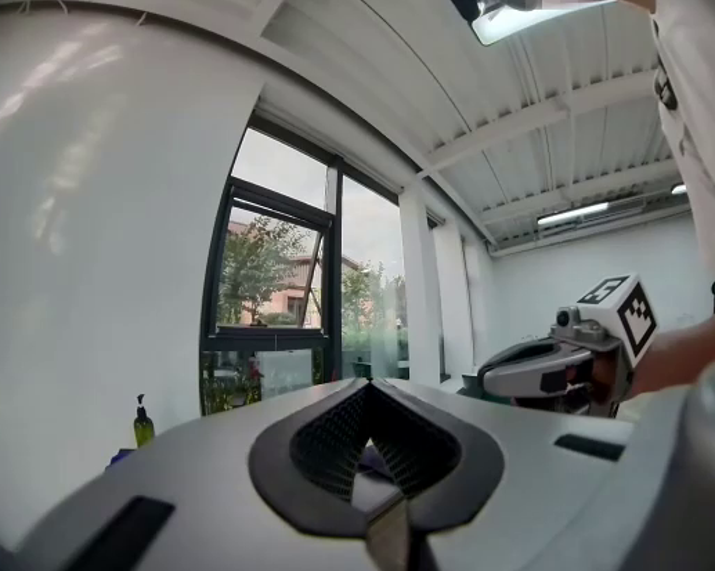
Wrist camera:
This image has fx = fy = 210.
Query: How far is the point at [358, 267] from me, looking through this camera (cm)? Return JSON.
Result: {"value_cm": 180.6}
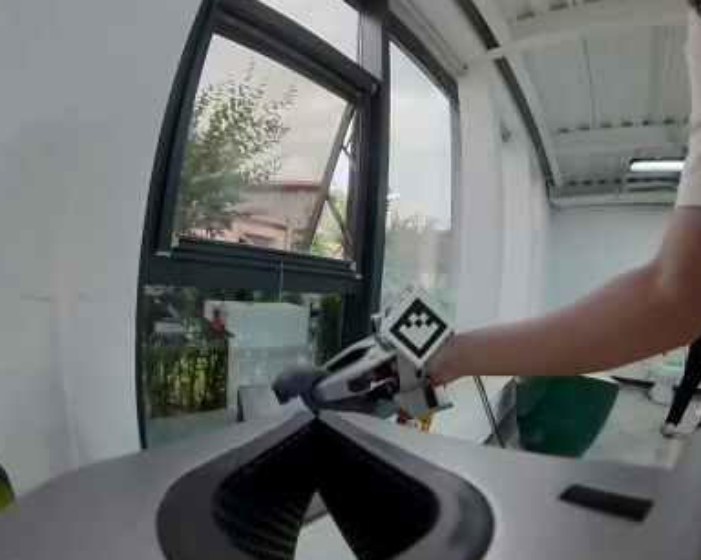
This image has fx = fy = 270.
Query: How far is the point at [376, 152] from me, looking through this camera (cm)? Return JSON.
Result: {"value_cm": 102.8}
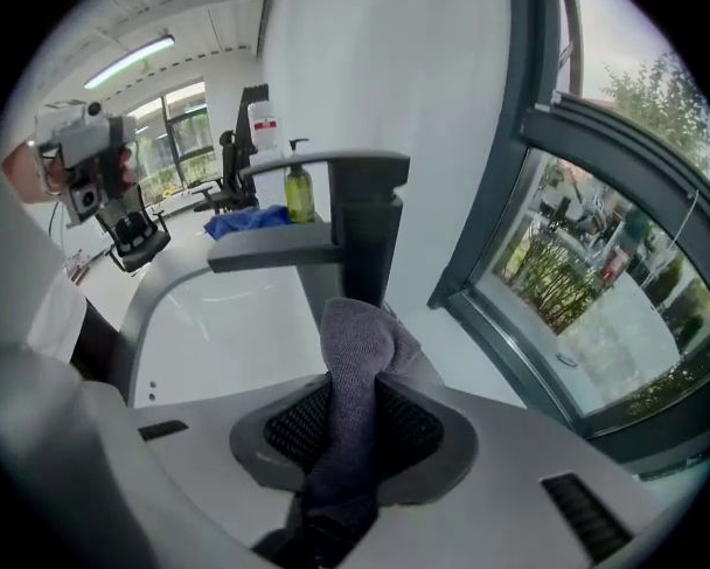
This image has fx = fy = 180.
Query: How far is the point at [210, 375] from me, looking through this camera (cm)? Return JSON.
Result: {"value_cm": 17.4}
